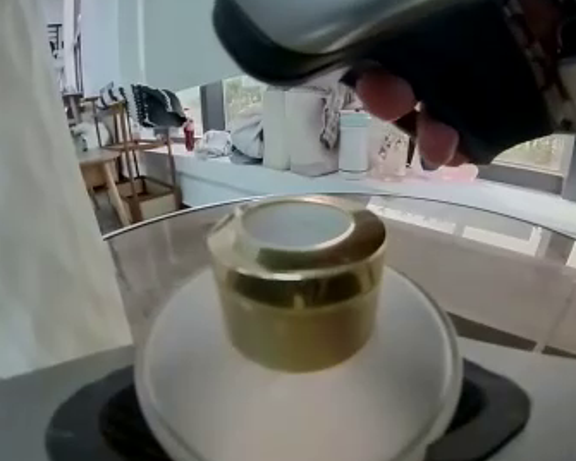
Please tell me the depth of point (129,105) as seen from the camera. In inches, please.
41.4 in.
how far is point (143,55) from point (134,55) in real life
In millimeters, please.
84 mm.
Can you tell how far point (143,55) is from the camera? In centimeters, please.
171.2 cm.
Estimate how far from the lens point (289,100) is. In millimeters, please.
689 mm.
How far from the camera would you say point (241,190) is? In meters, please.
1.018 m.
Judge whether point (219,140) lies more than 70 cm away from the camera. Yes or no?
Yes.
